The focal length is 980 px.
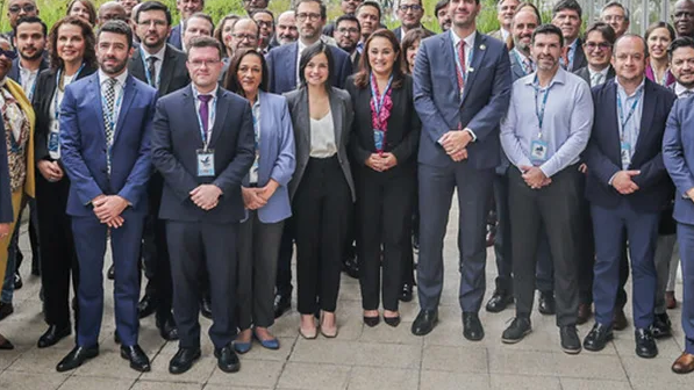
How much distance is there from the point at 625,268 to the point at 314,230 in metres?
2.11

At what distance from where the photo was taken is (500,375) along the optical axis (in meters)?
5.80

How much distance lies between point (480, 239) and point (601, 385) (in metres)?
1.30

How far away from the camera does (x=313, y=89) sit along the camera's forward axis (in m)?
6.33

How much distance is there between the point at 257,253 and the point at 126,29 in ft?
5.26

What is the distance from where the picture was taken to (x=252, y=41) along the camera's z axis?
6.87 meters

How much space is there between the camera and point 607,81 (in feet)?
21.0

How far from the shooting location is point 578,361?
604 centimetres

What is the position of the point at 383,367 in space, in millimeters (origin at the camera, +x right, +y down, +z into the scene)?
(216, 1027, 5926)

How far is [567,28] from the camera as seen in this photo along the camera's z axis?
25.1 feet

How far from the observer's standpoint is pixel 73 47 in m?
6.13

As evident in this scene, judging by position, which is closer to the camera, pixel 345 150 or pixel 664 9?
pixel 345 150

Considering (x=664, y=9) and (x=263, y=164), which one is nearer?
(x=263, y=164)

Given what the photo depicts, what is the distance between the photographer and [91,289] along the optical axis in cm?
591

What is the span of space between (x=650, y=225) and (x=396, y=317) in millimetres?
1773

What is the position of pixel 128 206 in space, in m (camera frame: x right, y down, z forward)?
(-1.29, 0.06, 5.81)

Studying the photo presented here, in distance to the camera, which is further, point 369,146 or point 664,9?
point 664,9

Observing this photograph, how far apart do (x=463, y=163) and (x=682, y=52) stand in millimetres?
1625

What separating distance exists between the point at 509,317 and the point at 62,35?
3561mm

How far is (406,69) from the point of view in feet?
22.0

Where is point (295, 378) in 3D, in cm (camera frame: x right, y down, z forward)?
(-29, 106, 574)
